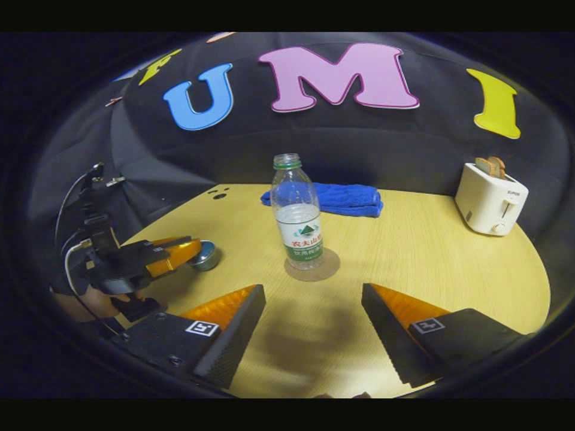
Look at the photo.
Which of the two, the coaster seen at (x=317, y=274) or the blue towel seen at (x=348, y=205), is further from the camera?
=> The blue towel.
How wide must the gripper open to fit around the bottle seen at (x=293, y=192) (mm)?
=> 59 mm.
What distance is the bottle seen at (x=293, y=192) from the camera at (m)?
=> 0.213 m.
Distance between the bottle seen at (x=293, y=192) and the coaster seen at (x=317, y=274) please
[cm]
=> 14.3 cm.
